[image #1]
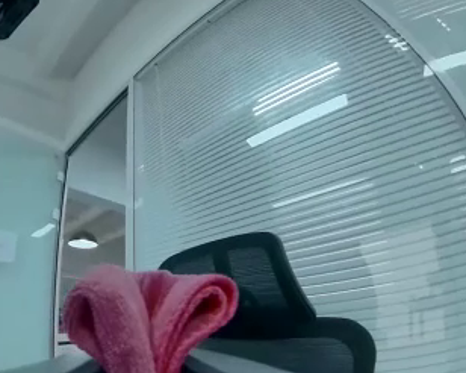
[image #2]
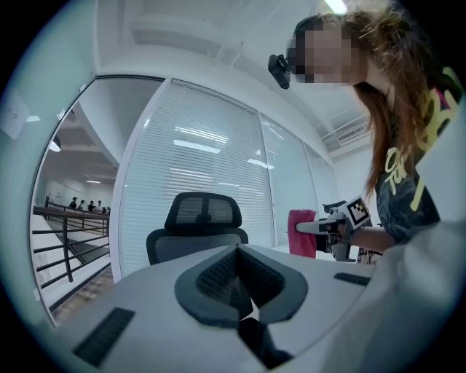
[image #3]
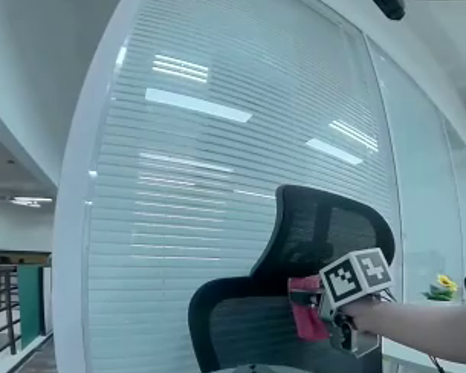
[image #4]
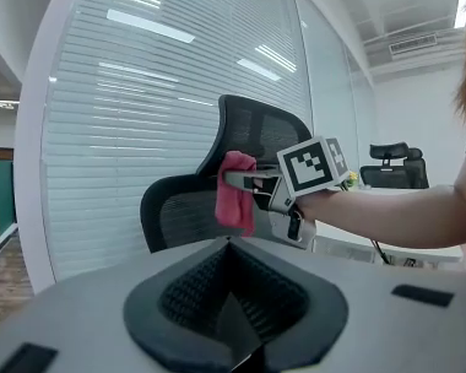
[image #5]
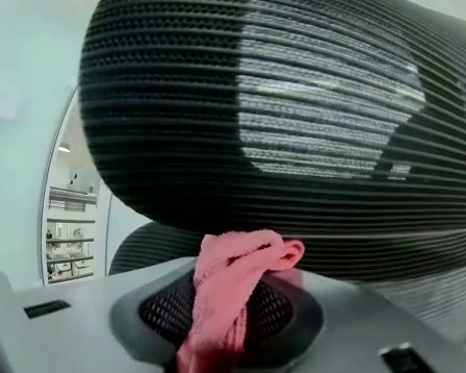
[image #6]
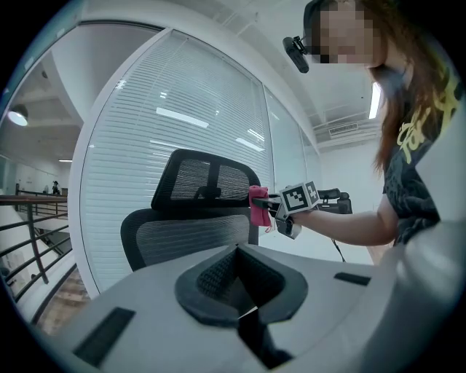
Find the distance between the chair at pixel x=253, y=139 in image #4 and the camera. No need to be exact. Roughly 43 centimeters.
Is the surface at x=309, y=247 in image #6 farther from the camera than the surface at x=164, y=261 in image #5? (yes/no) Yes.
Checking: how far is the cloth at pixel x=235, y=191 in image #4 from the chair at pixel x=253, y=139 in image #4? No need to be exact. Roughly 16 centimeters.
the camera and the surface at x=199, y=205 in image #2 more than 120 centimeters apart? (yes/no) No.
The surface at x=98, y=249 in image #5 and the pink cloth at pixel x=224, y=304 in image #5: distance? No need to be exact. Roughly 36 centimeters.
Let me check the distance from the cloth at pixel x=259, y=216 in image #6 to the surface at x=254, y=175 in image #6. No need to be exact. Roughly 15 centimeters.
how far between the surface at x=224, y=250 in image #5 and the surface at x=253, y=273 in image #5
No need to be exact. Roughly 2 centimeters.
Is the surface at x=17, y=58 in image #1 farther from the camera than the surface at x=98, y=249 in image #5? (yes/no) Yes.
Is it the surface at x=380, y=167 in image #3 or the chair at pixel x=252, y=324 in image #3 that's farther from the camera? The surface at x=380, y=167 in image #3.
